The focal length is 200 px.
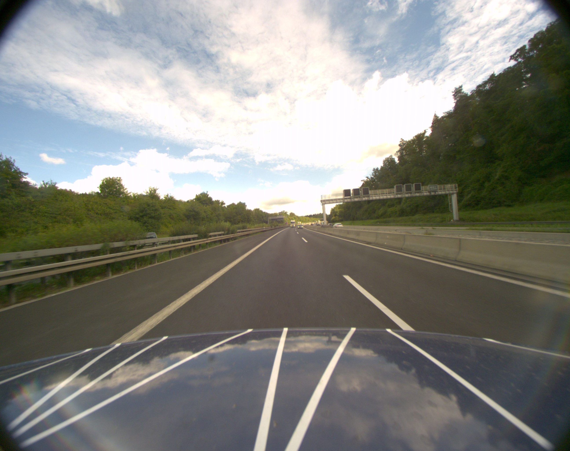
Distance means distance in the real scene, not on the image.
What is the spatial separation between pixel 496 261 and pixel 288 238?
61.7 feet

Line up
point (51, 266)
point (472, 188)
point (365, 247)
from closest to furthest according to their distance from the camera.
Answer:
point (51, 266) → point (365, 247) → point (472, 188)

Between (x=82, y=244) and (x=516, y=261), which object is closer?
(x=516, y=261)

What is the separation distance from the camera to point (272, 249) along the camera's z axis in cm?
1368

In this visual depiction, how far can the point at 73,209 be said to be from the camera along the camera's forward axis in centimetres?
2949

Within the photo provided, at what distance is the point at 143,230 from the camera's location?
9.57 metres

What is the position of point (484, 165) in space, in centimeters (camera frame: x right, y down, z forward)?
(5413, -1700, 5455)

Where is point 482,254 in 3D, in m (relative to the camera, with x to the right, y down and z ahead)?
(6.43, 0.89, 6.54)

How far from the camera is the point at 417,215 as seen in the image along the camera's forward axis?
204ft

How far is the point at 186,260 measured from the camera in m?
10.3

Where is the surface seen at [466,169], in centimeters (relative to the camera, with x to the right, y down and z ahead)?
(5178, -1658, 5747)

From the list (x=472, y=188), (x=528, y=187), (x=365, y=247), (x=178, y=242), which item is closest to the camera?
(x=365, y=247)

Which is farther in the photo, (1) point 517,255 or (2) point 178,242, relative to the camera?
(2) point 178,242

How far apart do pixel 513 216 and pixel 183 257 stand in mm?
47659

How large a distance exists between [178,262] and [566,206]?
50.3 meters

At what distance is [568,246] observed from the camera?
6061mm

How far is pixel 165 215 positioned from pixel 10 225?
20921mm

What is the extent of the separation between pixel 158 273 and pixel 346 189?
3917cm

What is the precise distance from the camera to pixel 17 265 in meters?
4.96

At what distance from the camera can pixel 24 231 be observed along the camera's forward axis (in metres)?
23.2

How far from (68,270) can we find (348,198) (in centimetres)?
4160

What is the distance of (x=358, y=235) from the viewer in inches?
720

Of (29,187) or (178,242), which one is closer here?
(178,242)
